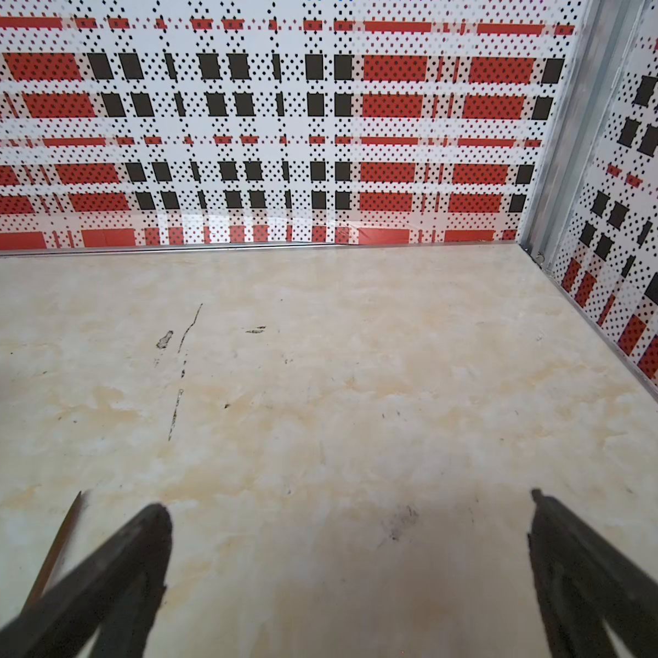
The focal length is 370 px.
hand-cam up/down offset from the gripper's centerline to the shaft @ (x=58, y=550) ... down 0.10 metres
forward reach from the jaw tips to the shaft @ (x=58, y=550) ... 0.06 metres
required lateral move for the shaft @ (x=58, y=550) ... left
